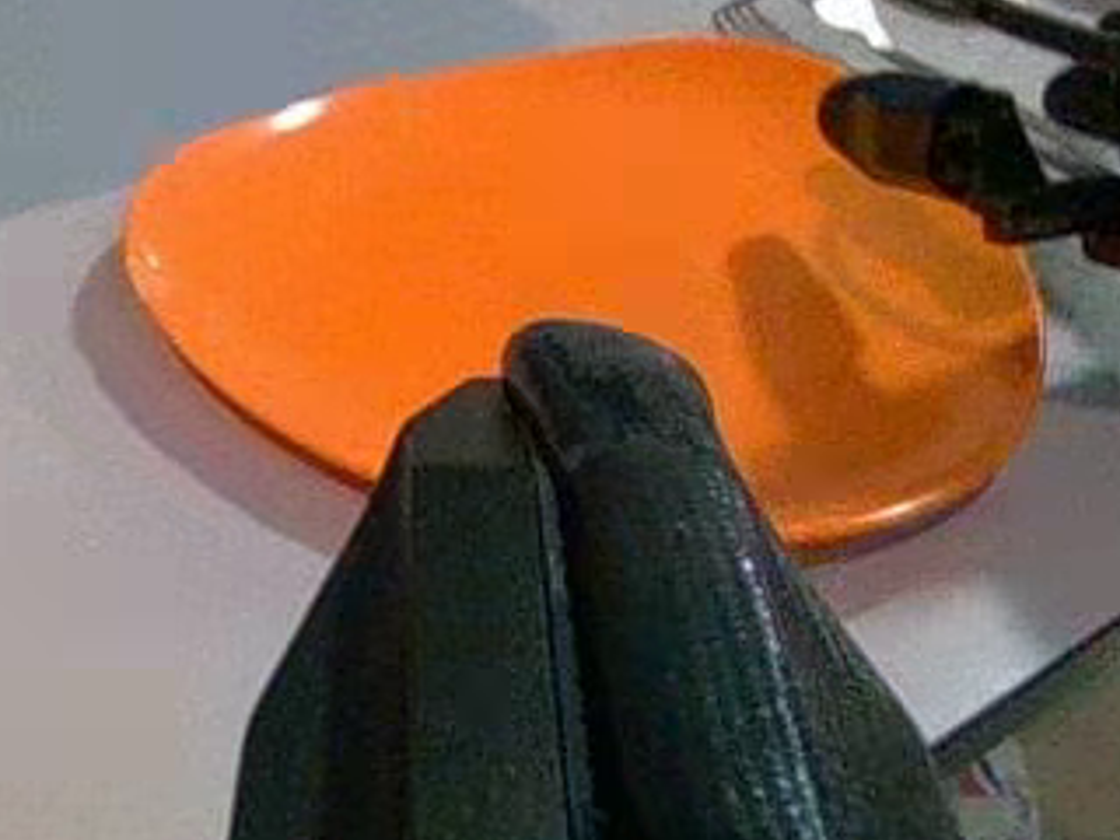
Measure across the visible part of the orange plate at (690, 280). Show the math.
Physical size ≈ 23.2 cm
Endpoints: (138, 198), (1042, 333)
Apparent size = √((1042 - 138)² + (333 - 198)²) = 914 px
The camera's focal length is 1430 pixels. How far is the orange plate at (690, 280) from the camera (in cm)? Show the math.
Distance = focal length × physical size / apparent size = 1430 × 23.2 / 914 = 36.3 cm
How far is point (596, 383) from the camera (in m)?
0.084
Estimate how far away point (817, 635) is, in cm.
6.8
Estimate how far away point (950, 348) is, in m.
0.336
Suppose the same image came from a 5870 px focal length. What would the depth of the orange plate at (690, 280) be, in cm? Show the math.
Distance = focal length × physical size / apparent size = 5870 × 23.2 / 914 = 149.0 cm
